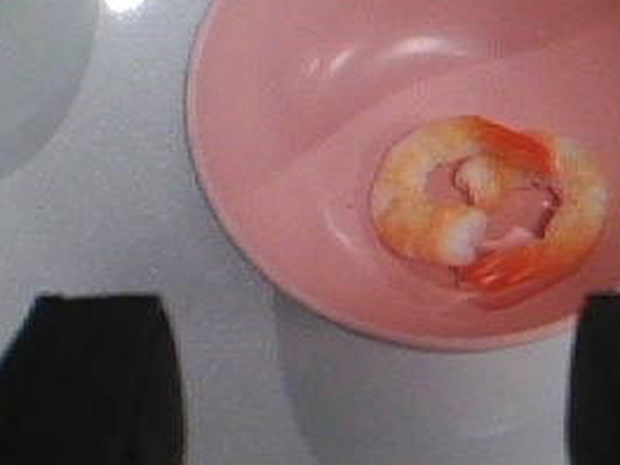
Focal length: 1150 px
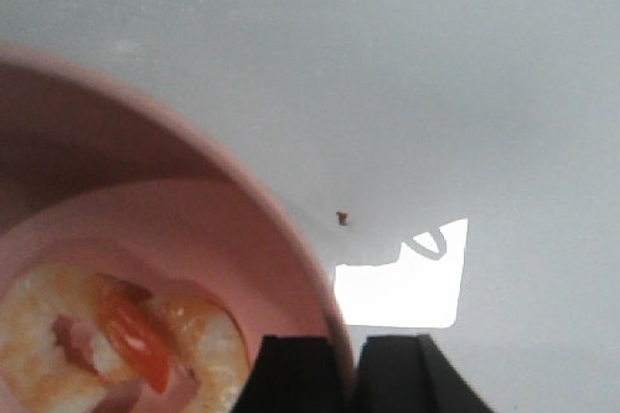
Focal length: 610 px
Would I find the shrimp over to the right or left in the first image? right
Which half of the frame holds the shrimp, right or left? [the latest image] left
